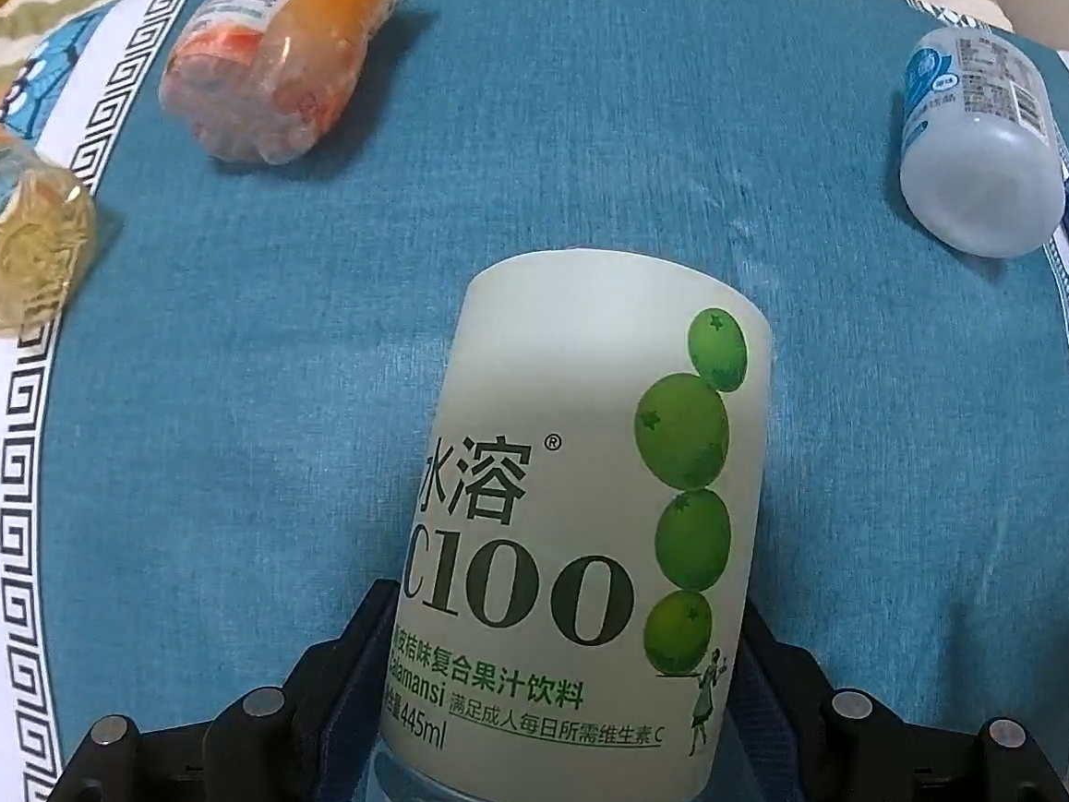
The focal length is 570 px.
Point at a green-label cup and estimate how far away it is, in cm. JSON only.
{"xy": [581, 546], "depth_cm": 7.3}
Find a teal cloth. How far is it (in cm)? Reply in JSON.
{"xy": [244, 399], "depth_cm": 14.0}
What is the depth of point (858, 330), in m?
0.156
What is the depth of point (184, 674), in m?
0.127
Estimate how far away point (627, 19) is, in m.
0.169
